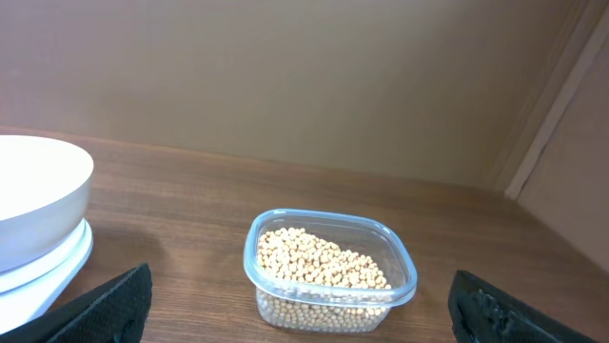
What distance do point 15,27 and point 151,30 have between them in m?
0.22

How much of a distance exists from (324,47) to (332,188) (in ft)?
0.83

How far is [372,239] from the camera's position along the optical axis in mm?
347

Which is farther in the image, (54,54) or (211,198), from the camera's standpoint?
(54,54)

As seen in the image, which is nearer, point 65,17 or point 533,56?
point 65,17

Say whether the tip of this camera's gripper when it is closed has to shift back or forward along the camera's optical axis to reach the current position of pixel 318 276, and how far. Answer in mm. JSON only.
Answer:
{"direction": "forward", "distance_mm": 181}

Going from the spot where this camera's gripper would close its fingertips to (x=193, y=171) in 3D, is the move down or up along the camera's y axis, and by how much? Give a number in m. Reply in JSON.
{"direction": "up", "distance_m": 0.033}

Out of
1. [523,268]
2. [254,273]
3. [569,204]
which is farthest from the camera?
[569,204]

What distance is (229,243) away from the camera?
387 millimetres

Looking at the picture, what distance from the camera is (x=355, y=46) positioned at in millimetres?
548

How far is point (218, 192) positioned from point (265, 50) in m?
0.26

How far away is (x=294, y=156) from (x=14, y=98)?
522 mm

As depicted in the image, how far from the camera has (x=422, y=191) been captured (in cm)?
62.4

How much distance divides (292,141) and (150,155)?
266 millimetres

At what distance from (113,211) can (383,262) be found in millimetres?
344

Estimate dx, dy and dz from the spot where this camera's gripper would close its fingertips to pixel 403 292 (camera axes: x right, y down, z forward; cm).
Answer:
(8.7, 6.8, 16.7)

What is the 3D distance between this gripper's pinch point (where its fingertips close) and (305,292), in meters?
0.16

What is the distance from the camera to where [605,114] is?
521 millimetres

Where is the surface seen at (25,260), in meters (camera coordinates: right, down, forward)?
(-0.224, 0.073, 0.248)

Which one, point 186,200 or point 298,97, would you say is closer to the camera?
point 186,200

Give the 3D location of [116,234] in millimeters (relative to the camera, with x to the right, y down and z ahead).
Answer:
(-220, 76, 364)

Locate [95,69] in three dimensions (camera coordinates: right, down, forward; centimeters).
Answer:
(-36.4, -18.0, 54.1)

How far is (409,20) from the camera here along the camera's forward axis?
0.53 meters

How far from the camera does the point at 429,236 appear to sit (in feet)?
1.58

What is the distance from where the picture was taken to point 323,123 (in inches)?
23.97

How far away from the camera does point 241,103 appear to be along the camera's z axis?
0.58m

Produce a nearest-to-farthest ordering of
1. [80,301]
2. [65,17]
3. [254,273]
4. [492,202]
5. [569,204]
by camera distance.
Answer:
[80,301], [254,273], [65,17], [569,204], [492,202]
